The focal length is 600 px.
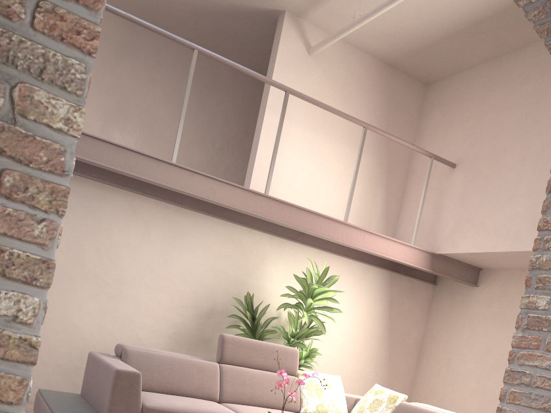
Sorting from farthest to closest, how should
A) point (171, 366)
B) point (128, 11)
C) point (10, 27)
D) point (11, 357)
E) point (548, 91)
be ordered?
point (128, 11)
point (548, 91)
point (171, 366)
point (10, 27)
point (11, 357)

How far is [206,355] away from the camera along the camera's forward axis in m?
5.90

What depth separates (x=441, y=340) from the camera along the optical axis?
686 centimetres

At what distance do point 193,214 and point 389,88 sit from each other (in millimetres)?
2824

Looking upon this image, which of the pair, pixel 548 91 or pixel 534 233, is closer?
pixel 534 233

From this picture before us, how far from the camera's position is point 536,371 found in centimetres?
218

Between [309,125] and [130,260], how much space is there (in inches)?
95.8

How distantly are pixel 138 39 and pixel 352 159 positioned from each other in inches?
115

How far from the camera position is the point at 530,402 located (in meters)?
2.14

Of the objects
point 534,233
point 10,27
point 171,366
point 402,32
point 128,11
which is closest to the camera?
point 10,27

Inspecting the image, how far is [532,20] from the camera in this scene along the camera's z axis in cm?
243

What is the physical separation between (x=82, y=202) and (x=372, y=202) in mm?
3195

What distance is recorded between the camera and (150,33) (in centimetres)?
791

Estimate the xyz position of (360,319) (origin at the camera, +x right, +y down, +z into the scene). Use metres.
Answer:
(0.97, 1.26, 6.76)

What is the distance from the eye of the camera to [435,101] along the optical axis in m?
7.29

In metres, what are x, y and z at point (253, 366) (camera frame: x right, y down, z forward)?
(-0.21, 1.37, 5.10)

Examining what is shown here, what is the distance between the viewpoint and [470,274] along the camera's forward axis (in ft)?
21.7

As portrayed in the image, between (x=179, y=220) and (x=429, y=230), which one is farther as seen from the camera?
(x=429, y=230)

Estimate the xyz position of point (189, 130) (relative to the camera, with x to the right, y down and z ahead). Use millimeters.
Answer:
(-1064, -891, 7997)

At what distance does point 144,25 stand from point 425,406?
3.79 metres

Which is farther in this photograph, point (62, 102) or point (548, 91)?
point (548, 91)

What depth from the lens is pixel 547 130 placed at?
5.64 meters

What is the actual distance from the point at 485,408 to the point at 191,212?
363 centimetres
